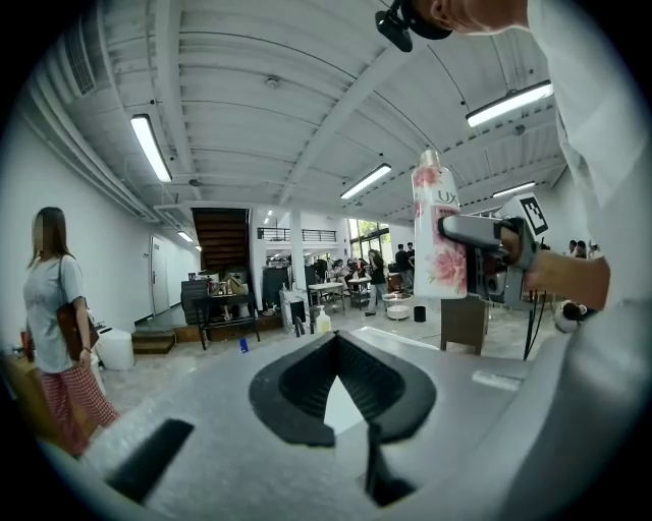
camera-to-bottle at [437, 239] distance: 15 cm.
d(the spot at [214, 258], the bottle at [437, 239]): 519 cm.
closer: the spot at [283, 312] or the spot at [336, 196]: The spot at [283, 312].
distance from camera to the spot at [223, 351]: 193 cm.
real distance the spot at [336, 196] to the spot at [283, 312]: 298 cm.
distance from the spot at [223, 351] to the spot at [306, 235]: 406 cm.
larger camera distance the spot at [306, 235] or the spot at [302, 261]: The spot at [306, 235].
the spot at [449, 167] depth: 232 cm.
